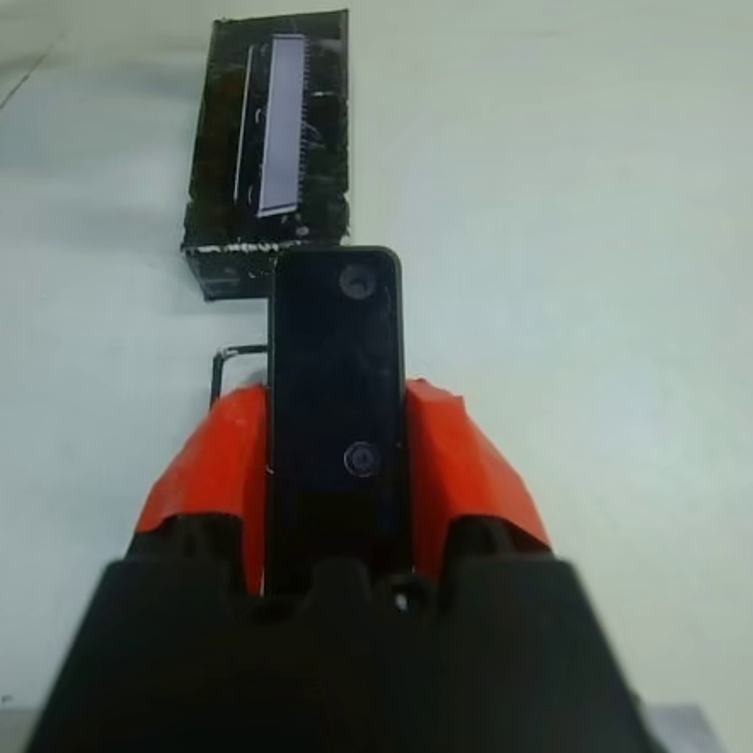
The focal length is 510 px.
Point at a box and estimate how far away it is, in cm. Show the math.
Position in the image: (270, 160)
Edge pixels: (195, 155), (346, 155)
Apparent size = 346 − 195 = 151 px
True size ≈ 5.3 cm
Distance from the camera = focal length × true size ÷ apparent size = 510 × 5.3 ÷ 151 = 17.9 cm
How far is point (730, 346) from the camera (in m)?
0.156
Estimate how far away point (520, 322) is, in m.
0.165
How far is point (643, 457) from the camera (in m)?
0.147
